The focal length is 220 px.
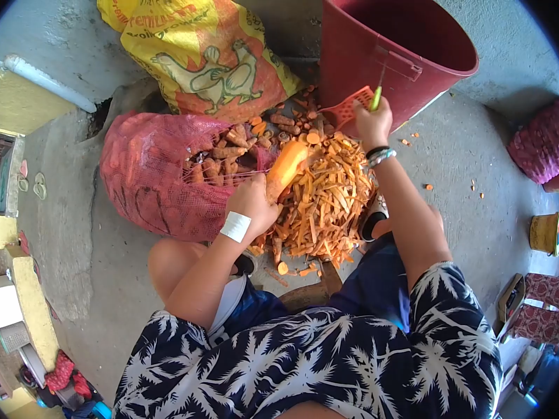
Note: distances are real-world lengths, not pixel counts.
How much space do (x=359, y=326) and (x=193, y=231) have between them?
0.583 meters

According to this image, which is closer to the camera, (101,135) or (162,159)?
(162,159)

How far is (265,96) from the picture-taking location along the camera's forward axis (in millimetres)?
677

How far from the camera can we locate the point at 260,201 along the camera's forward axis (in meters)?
0.315

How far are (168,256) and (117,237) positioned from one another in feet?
2.779

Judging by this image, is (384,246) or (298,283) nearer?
(384,246)

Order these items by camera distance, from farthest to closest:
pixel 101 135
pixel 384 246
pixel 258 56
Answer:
pixel 101 135, pixel 258 56, pixel 384 246

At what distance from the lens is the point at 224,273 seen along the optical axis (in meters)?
0.298

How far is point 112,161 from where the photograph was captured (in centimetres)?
55.2

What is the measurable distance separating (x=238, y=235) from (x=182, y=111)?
1.989 feet

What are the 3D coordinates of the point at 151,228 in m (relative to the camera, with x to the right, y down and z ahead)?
(-0.448, 0.066, 0.655)

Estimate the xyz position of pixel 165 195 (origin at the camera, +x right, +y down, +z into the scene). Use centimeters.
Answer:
(-34.2, -4.4, 57.9)

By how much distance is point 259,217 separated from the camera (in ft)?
1.018

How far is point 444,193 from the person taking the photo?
75.4 cm

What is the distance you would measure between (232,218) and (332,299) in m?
0.280

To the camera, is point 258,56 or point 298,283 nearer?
point 258,56

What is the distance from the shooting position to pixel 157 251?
332 millimetres

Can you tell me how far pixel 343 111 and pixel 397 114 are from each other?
11.32 inches

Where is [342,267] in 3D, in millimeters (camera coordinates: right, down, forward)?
(242, 220, 773)

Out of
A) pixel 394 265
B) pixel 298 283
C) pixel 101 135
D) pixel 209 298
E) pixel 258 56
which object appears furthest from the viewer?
pixel 101 135

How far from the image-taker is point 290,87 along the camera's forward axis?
0.739 meters

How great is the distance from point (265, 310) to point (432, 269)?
0.309 m

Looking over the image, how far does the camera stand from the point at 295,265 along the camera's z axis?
2.614 feet
